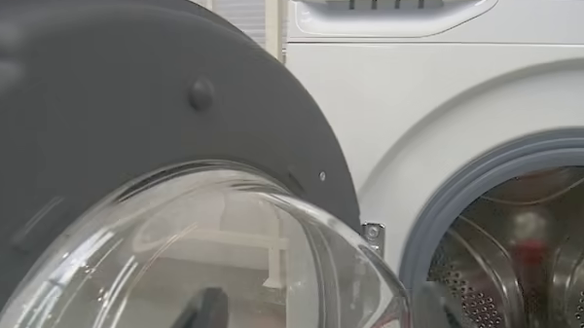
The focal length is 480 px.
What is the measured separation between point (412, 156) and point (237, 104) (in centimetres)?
25.2

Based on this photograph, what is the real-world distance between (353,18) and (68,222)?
1.206ft

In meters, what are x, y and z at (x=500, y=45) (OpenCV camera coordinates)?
(0.191, -0.108, 0.441)

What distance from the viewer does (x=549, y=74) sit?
0.440 m

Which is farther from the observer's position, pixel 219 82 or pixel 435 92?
pixel 435 92

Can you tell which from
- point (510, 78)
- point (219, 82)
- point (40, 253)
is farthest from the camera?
point (510, 78)

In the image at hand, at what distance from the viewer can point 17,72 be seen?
7.60 inches

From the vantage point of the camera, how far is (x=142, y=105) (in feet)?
0.783

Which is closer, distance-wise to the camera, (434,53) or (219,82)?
(219,82)

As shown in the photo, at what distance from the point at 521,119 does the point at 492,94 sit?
0.037 meters

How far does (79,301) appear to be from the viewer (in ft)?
0.626

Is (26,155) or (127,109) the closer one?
(26,155)

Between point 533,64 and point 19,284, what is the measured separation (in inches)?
16.97

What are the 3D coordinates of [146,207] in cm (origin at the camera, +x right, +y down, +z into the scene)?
(-6.7, 2.1, 22.7)

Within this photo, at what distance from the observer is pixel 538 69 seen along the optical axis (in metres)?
0.436

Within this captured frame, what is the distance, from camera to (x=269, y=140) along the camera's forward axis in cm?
32.5

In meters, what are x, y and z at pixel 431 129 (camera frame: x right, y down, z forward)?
(0.142, -0.034, 0.483)

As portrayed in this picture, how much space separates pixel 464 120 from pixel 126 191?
1.165 ft

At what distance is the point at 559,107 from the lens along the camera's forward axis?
0.439m

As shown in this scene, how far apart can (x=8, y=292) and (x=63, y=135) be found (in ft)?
0.216

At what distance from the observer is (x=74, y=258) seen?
0.635ft

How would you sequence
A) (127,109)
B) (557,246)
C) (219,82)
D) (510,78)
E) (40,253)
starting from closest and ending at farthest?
(40,253)
(127,109)
(219,82)
(510,78)
(557,246)

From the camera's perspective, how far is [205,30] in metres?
0.273
